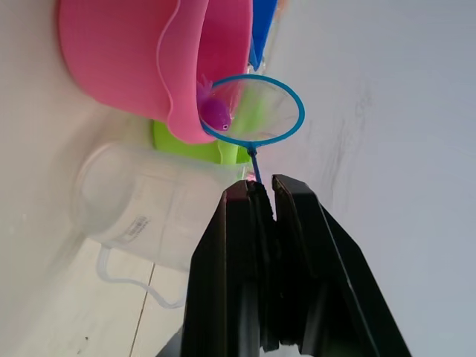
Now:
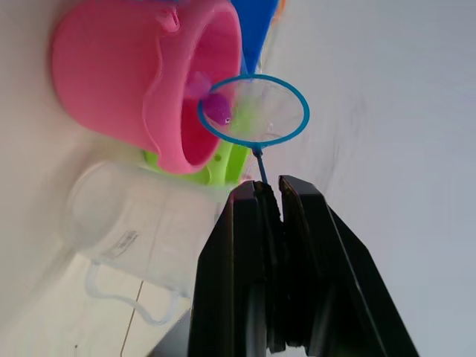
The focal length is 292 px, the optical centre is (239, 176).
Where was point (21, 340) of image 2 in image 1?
[28, 327]
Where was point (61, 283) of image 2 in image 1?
[70, 266]
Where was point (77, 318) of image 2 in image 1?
[88, 309]
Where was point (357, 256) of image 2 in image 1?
on the gripper
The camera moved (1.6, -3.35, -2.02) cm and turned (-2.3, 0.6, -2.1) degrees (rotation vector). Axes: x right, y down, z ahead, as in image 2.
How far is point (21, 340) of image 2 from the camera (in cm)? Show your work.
Same point in image 1: (28, 327)
Lens distortion: small
Without the rotation = (28, 327) rotated by (2.3, -0.6, 2.1) degrees = (22, 306)
Parallax in y = 306 - 340 = -34 px
Pixels from centre = 306 - 176 = 130 px
Depth = (focal length × move down - pixels from centre × move ahead) / parallax = (292 × (-3.35) - 130 × (-2.02)) / (-34) = (-978.2 - (-262.6)) / (-34) = -715.6 / (-34) = 21.0 cm
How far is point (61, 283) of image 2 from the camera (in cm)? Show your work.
Same point in image 1: (70, 266)
Lens distortion: small
Without the rotation = (70, 266) rotated by (2.3, -0.6, 2.1) degrees = (65, 248)
Parallax in y = 248 - 283 = -35 px
Pixels from centre = 248 - 176 = 72 px
Depth = (focal length × move down - pixels from centre × move ahead) / parallax = (292 × (-3.35) - 72 × (-2.02)) / (-35) = (-978.2 - (-145.44)) / (-35) = -832.76 / (-35) = 23.8 cm
